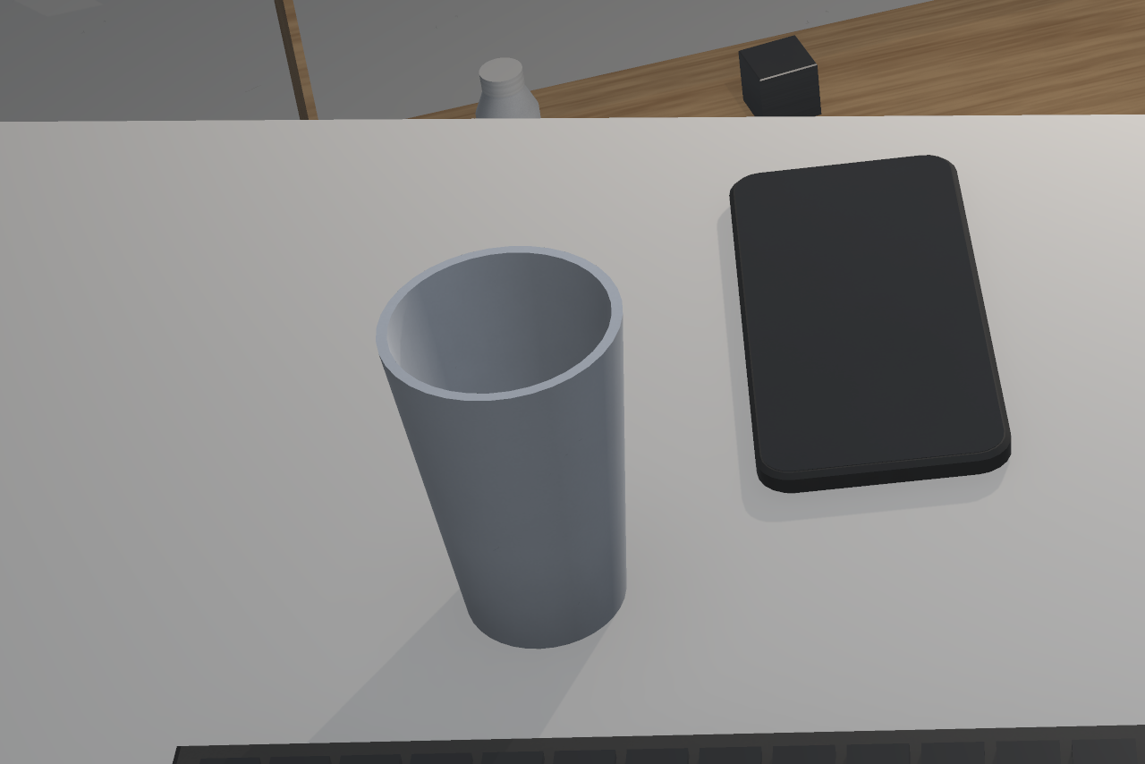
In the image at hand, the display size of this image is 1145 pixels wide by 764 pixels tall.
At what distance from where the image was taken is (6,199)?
1023 mm

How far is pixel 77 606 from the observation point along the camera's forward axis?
853 millimetres

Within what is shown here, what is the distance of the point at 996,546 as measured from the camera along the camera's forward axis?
2.708 ft

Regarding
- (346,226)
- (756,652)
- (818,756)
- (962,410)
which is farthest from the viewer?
(346,226)

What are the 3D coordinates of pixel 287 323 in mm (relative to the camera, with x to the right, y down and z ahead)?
(-92, -19, 947)

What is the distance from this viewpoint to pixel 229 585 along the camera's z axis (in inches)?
33.54

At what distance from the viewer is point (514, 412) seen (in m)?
0.750

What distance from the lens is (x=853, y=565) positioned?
826mm

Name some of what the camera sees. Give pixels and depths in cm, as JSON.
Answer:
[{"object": "phone", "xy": [864, 326], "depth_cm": 89.6}]

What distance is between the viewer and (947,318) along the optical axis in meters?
0.894

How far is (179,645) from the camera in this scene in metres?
0.835

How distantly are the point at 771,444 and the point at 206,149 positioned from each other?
275mm

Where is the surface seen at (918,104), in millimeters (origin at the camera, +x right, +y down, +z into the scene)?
(248, -200, 2097)

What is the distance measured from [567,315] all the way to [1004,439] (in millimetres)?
140

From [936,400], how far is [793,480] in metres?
0.052

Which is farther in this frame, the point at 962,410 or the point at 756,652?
the point at 962,410

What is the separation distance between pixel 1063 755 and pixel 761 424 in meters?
0.164

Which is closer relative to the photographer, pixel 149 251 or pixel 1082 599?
pixel 1082 599
